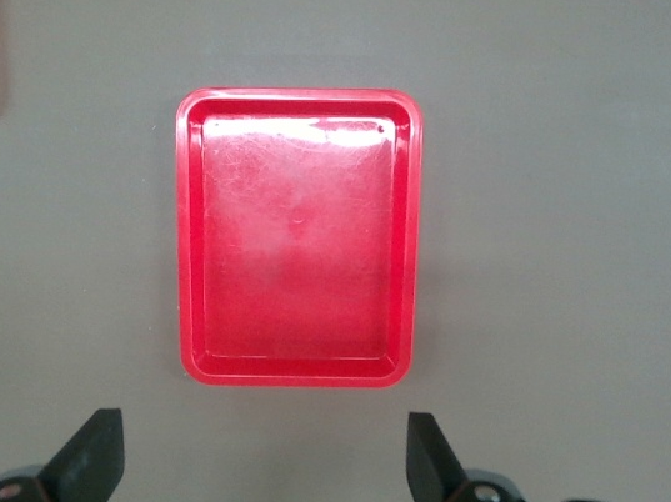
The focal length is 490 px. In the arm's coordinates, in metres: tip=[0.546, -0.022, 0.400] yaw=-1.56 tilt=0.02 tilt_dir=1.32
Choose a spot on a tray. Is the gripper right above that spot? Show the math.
Tray: pixel (296, 239)
Going straight down, the gripper lands at: (295, 259)
Gap right in the picture ~ 0.002 m
Gap up in the picture ~ 0.024 m
Picture right, in the arm's axes = (cos(yaw), sin(yaw)) = (cos(-1.56), sin(-1.56)) = (0.011, -1.000)
Picture up, in the arm's axes = (-sin(yaw), cos(yaw)) = (1.000, 0.011)
Move = gap right * picture right + gap up * picture up = 0.002 * (0.011, -1.000) + 0.024 * (1.000, 0.011) = (0.024, -0.002) m
Target = tip + move = (0.546, -0.022) + (0.024, -0.002) = (0.570, -0.024) m
Length of the move = sqrt(0.024**2 + (-0.002)**2) = 0.024 m
Lined up (within 0.02 m)? 0.024 >= 0.02, so no
